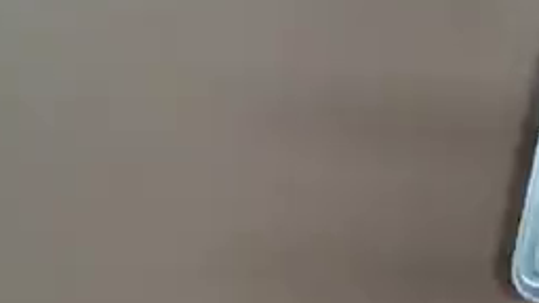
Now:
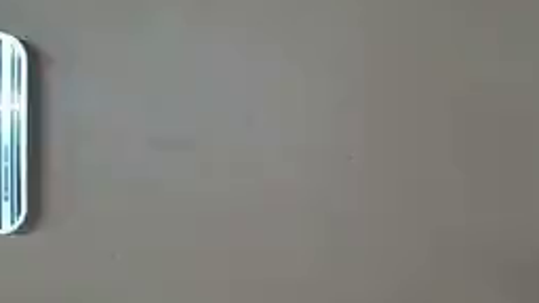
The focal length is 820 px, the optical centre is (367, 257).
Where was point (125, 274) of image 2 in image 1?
[29, 103]
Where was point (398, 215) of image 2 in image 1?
[360, 40]
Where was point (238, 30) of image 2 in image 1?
out of view
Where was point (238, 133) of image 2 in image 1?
out of view
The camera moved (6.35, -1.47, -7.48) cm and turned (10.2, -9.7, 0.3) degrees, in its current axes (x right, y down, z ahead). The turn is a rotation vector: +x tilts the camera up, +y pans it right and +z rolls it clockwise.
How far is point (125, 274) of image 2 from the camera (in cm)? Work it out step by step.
Same point in image 1: (29, 103)
Lens distortion: small
Corrected for the turn = (29, 103) rotated by (-10.2, 9.7, -0.3) degrees = (186, 256)
Parallax in x = 186 − 125 = 61 px
Pixels from centre = 186 − 367 = -181 px
Depth = (focal length × move right − pixels from centre × move ahead) / parallax = (820 × 6.35 − (-181) × (-7.48)) / 61 = (5207 − 1353.88) / 61 = 3853.12 / 61 = 63.2 cm
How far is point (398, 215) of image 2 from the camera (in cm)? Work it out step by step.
Same point in image 1: (360, 40)
Lens distortion: small
Corrected for the turn = (360, 40) rotated by (-10.2, 9.7, -0.3) degrees = (498, 189)
Parallax in x = 498 − 398 = 100 px
Pixels from centre = 498 − 367 = 131 px
Depth = (focal length × move right − pixels from centre × move ahead) / parallax = (820 × 6.35 − 131 × (-7.48)) / 100 = (5207 − (-979.88)) / 100 = 6186.88 / 100 = 61.9 cm
